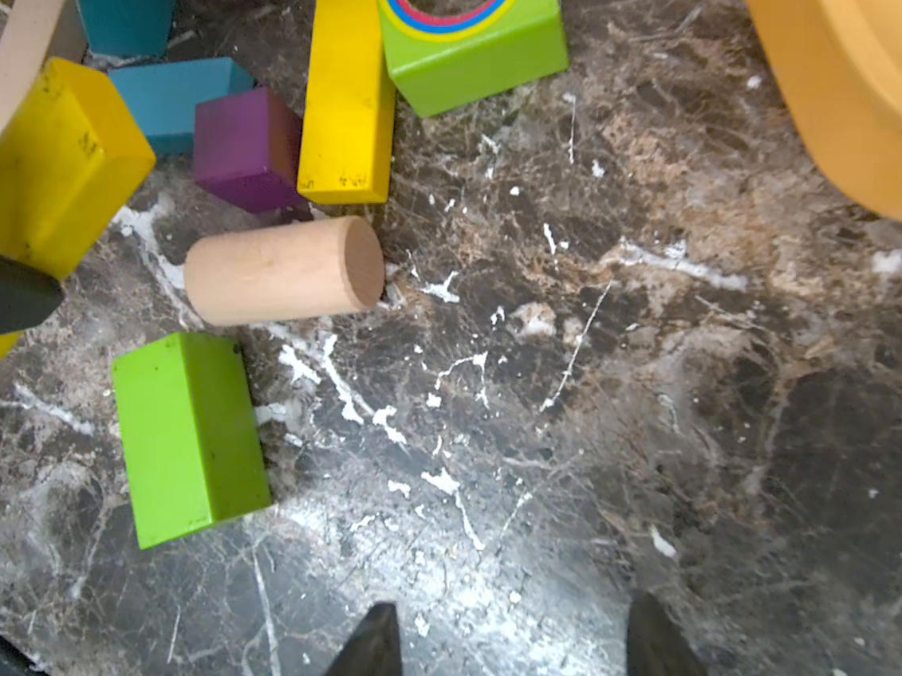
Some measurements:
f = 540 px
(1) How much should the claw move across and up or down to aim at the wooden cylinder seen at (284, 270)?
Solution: Shift it 7.5 centimeters left and 2.5 centimeters up.
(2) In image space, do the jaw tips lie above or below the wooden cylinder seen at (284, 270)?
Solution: The jaw tips appear below the wooden cylinder seen at (284, 270) in the image.
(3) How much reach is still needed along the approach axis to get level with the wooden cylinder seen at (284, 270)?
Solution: Roughly 9.8 centimeters ahead of the tips.
